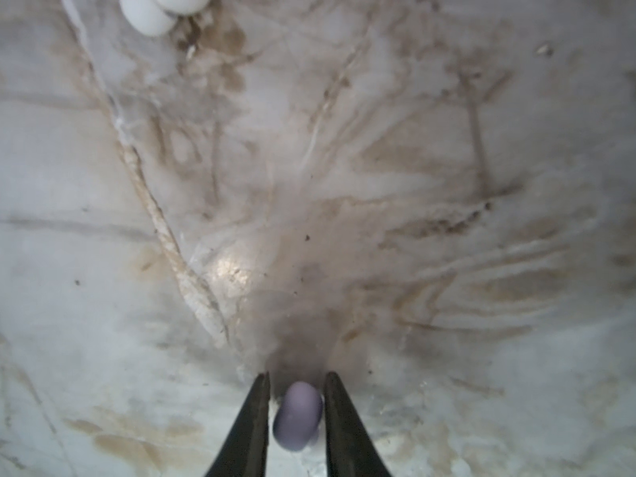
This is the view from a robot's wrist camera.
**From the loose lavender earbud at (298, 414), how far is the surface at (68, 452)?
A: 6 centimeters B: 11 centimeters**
B

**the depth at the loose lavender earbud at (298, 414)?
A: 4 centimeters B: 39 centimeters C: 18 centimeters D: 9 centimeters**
D

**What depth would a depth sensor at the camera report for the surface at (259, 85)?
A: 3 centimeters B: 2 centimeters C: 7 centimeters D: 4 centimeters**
C

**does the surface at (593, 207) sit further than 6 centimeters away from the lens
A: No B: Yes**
B

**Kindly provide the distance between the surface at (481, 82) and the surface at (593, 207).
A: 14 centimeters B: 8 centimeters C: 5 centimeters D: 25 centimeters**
C

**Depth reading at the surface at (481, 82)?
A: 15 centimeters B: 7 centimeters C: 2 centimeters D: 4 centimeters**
B

